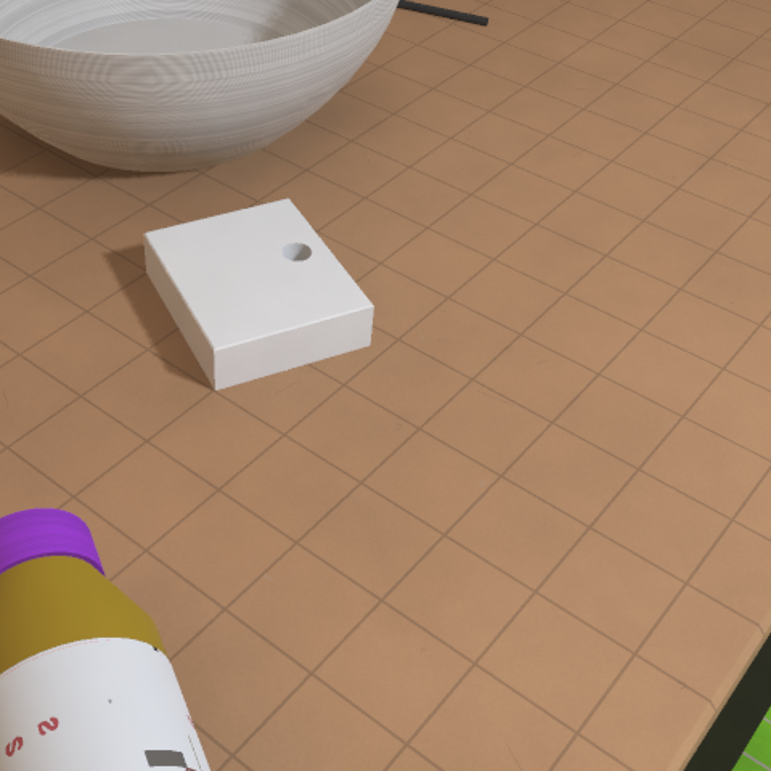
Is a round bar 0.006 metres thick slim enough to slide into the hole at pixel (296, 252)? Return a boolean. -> true
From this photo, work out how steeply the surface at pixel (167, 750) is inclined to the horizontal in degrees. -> 39
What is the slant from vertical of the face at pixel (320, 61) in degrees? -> 16
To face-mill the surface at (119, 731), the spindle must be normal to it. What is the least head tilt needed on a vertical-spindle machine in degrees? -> 16
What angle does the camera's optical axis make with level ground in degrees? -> 43
